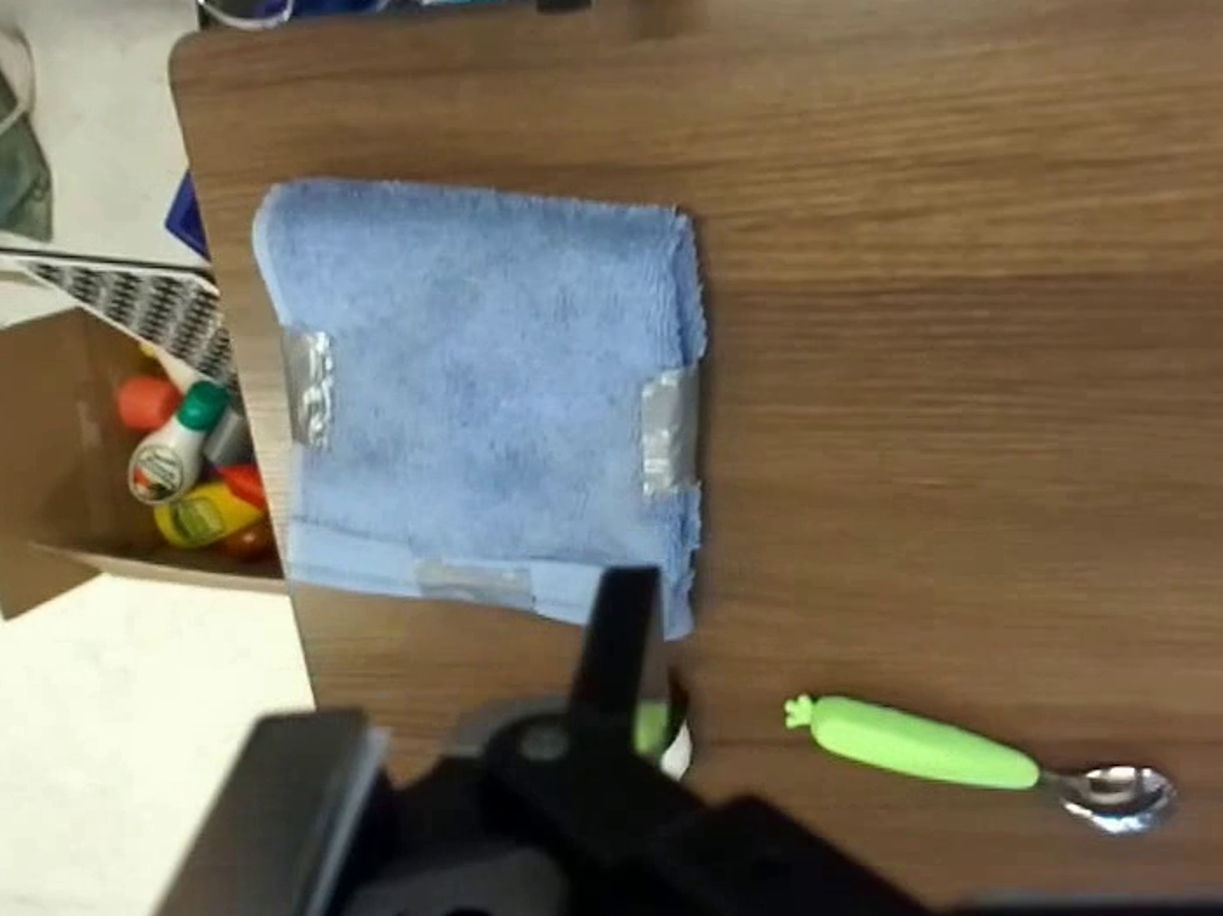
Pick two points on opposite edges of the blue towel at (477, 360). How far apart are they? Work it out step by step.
True size: about 16.1 cm
Edge pixels: (457, 596), (493, 192)
Size in the image = sqrt((493 - 457)^2 + (596 - 192)^2) = 406 px
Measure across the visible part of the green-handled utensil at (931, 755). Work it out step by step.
True size: about 15.0 cm
Edge pixels: (785, 722), (1171, 810)
Size in the image = sqrt((1171 - 785)^2 + (810 - 722)^2) = 396 px
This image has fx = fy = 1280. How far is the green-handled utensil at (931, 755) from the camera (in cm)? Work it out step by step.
Distance = focal length * true size / size in the image = 1280 * 15.0 / 396 = 48.5 cm
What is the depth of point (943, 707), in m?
0.494
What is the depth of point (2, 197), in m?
1.365
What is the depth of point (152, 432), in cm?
132.5
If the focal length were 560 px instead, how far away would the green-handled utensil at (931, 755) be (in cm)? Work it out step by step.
Distance = focal length * true size / size in the image = 560 * 15.0 / 396 = 21.2 cm
